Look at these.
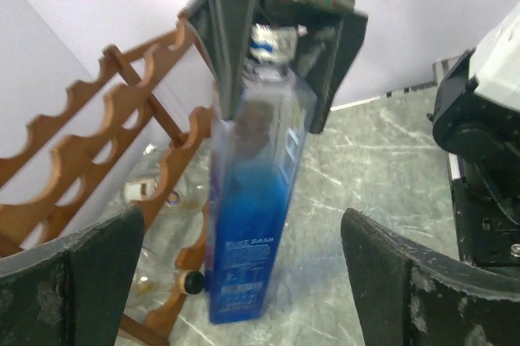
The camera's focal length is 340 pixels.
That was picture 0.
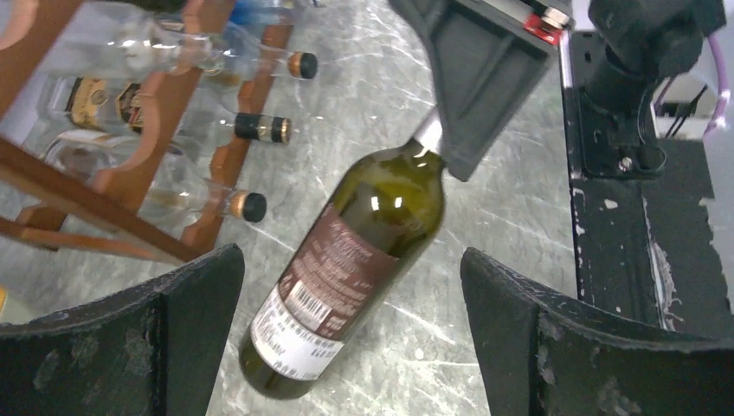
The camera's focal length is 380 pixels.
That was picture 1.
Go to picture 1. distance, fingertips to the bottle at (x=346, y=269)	0.077 m
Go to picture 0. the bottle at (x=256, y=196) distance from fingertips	0.108 m
